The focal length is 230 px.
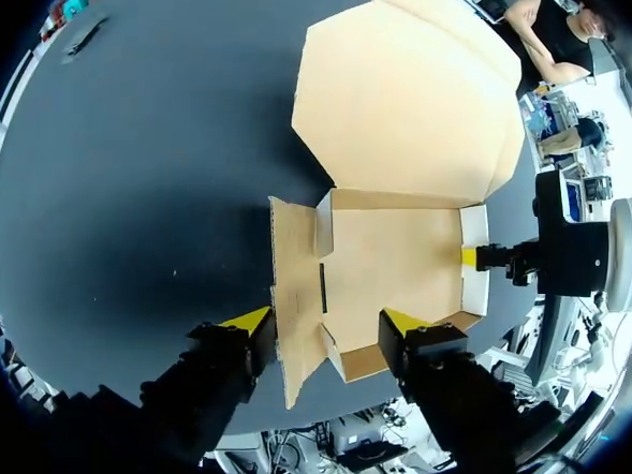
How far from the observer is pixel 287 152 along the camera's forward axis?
0.598ft

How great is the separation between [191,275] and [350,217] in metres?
0.143

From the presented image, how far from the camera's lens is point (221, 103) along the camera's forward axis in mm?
164

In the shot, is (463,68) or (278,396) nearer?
(463,68)

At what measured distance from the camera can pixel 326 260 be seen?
19.0 cm

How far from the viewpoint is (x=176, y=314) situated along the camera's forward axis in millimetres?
153

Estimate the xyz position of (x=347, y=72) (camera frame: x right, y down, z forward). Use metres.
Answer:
(0.016, -0.093, 0.103)

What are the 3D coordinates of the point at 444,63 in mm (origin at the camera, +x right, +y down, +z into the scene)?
(89, -122, 105)

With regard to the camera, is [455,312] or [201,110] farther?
[455,312]

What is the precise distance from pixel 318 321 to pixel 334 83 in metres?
0.172

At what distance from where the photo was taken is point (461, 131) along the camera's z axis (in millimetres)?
144

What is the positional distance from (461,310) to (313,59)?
30.9cm

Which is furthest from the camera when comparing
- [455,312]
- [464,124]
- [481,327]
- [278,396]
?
[481,327]

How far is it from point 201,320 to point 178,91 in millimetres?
205

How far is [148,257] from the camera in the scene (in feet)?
0.482

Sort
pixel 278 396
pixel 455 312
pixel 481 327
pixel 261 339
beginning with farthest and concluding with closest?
pixel 481 327 → pixel 455 312 → pixel 278 396 → pixel 261 339

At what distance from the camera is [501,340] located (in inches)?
44.54

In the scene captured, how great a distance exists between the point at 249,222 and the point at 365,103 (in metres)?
0.121

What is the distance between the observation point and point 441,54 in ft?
0.326

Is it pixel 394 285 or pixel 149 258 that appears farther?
pixel 394 285

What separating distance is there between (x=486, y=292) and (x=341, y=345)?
17.9cm

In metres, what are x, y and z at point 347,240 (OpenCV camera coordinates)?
(0.027, 0.003, 0.196)

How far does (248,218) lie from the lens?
0.173 metres
